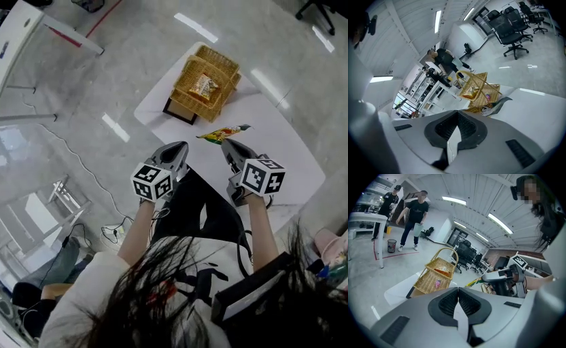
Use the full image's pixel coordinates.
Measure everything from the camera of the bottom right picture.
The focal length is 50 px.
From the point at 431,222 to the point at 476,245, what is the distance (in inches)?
173.76

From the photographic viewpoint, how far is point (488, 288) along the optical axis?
160.0 cm

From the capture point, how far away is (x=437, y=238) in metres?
3.878

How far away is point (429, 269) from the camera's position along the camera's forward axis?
0.794ft

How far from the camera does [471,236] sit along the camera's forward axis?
4461 millimetres

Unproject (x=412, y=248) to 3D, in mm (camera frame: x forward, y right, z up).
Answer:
(1447, -1607, 491)

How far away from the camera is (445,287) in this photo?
0.390 metres

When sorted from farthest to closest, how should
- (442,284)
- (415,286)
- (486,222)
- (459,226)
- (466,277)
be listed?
(459,226) > (486,222) > (466,277) > (442,284) > (415,286)

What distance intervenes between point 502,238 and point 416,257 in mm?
4438

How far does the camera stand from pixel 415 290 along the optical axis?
258 mm

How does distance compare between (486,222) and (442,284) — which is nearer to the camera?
(442,284)

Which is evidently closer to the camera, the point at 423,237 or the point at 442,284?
the point at 442,284

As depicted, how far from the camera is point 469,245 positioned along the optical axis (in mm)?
1934

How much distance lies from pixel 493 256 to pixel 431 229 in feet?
17.880

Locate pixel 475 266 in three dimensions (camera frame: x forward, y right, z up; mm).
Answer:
(3734, 1313, -401)

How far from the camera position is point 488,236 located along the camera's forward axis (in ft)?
11.665

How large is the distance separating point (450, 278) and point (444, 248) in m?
0.175
